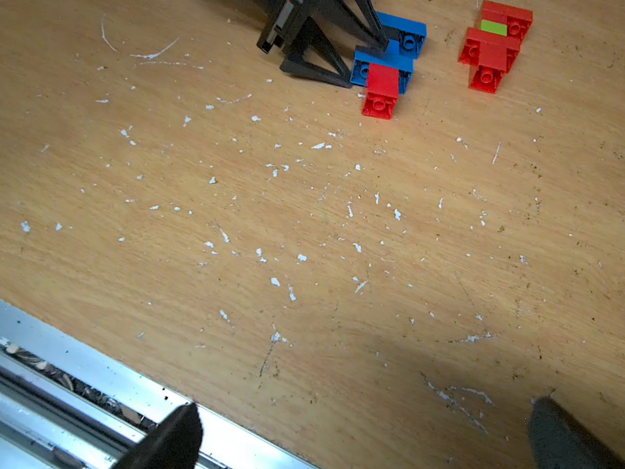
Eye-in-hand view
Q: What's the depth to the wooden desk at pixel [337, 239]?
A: Approx. 306 millimeters
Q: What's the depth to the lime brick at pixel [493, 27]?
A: Approx. 370 millimeters
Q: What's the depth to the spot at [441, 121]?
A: Approx. 357 millimeters
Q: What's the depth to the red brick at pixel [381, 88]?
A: Approx. 337 millimeters
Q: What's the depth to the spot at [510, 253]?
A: Approx. 294 millimeters
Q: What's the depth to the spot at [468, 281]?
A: Approx. 286 millimeters
